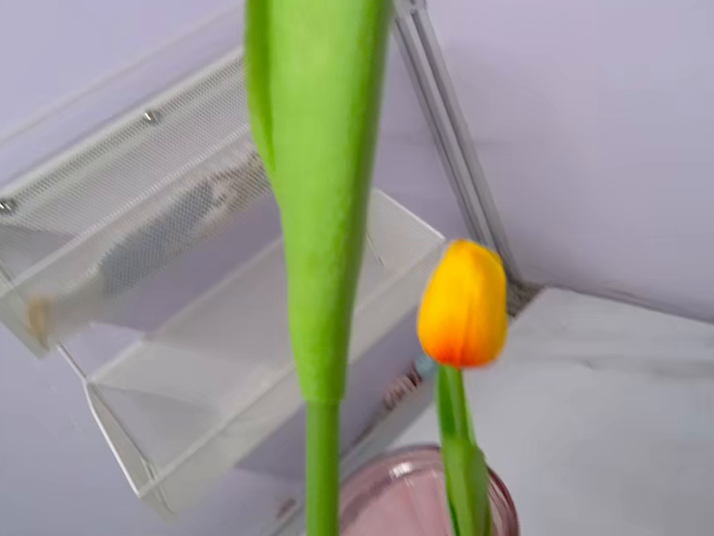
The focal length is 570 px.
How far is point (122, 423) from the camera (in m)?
0.529
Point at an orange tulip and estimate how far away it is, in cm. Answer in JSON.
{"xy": [465, 298], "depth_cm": 20.2}
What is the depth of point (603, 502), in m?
0.447
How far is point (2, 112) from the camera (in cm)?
47.7
